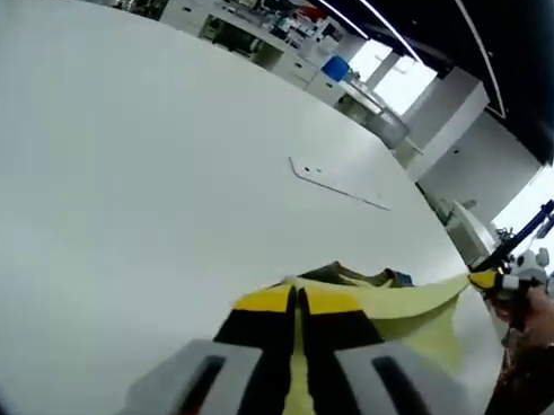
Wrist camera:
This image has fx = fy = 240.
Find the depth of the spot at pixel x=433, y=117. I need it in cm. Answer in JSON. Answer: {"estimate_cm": 346.7}
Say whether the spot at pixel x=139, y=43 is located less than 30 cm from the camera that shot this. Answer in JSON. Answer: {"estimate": false}
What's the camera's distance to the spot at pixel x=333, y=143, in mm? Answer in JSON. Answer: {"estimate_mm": 612}
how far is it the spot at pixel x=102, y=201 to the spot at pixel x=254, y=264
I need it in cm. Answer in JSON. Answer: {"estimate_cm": 15.7}
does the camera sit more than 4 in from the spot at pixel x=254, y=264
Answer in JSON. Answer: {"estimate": true}
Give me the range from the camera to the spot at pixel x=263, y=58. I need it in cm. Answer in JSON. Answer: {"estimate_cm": 224.5}
